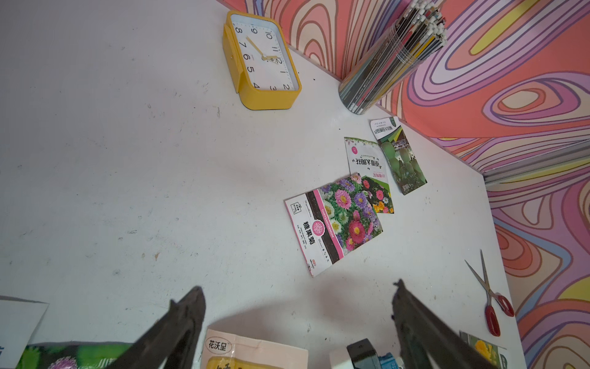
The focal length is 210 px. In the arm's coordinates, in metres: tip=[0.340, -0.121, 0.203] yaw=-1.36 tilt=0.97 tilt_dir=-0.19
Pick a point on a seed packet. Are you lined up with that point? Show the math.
Seed packet: at (365, 155)
Spot straight below the gripper: (219, 282)
Offset right in the image ~ 0.265 m
Offset up in the image ~ 0.224 m
Image right, in the arm's axes = (cos(yaw), sin(yaw)) = (cos(-1.36), sin(-1.36)) = (0.209, -0.978)
Image up, in the arm's axes = (-sin(yaw), cos(yaw)) = (0.978, 0.209)
Move = offset right * image right + offset up * image up = 0.265 * (0.209, -0.978) + 0.224 * (0.978, 0.209) = (0.274, -0.212) m
Goal = tip + move = (0.340, -0.121) + (0.274, -0.212) = (0.614, -0.333) m
Distance to move = sqrt(0.274**2 + (-0.212)**2) = 0.346 m
Lined up (within 0.02 m)? 0.346 >= 0.02, so no
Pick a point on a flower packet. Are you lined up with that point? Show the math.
Flower packet: at (335, 220)
Spot straight below the gripper: (219, 282)
Offset right in the image ~ 0.177 m
Offset up in the image ~ 0.086 m
Image right, in the arm's axes = (cos(yaw), sin(yaw)) = (cos(-1.36), sin(-1.36)) = (0.209, -0.978)
Image up, in the arm's axes = (-sin(yaw), cos(yaw)) = (0.978, 0.209)
Move = offset right * image right + offset up * image up = 0.177 * (0.209, -0.978) + 0.086 * (0.978, 0.209) = (0.121, -0.155) m
Goal = tip + move = (0.340, -0.121) + (0.121, -0.155) = (0.461, -0.276) m
Distance to move = sqrt(0.121**2 + (-0.155)**2) = 0.197 m
Lined up (within 0.02 m)? 0.197 >= 0.02, so no
